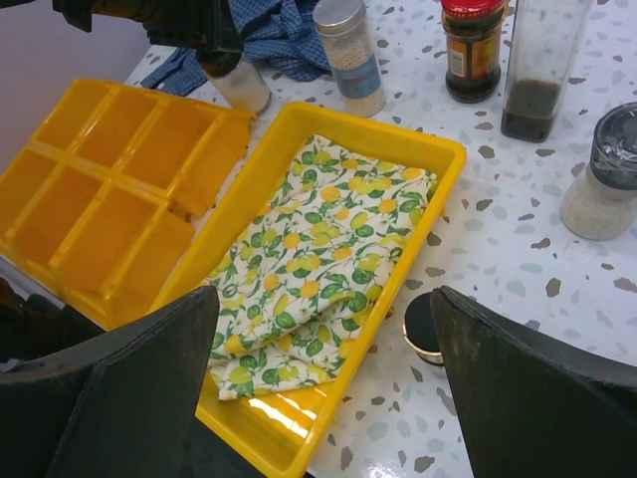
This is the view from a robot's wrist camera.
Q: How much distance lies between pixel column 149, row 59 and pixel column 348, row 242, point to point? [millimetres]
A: 630 mm
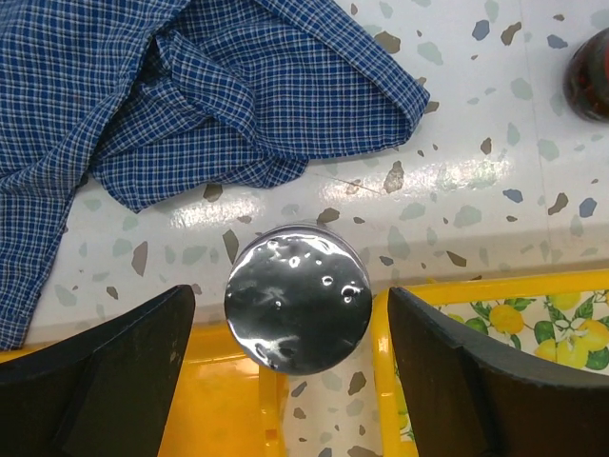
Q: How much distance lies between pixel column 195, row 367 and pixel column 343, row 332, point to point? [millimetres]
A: 200 mm
